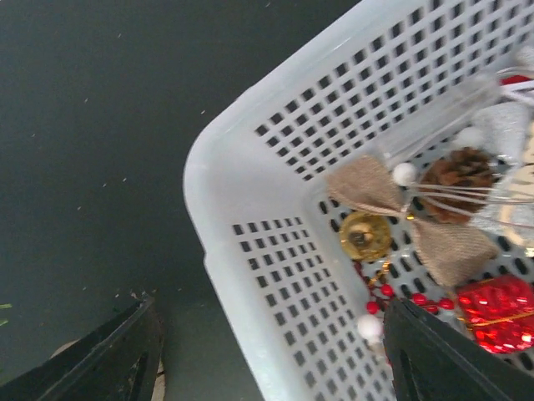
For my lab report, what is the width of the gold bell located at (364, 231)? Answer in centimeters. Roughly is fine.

The physical width of the gold bell located at (364, 231) comes out to 3 centimeters.

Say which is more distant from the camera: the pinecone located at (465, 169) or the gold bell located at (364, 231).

Of the pinecone located at (465, 169) and the gold bell located at (364, 231), the one with the larger depth is the gold bell.

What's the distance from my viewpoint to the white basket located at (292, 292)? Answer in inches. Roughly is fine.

Along the camera's viewing axis, the white basket located at (292, 292) is 7 inches out.

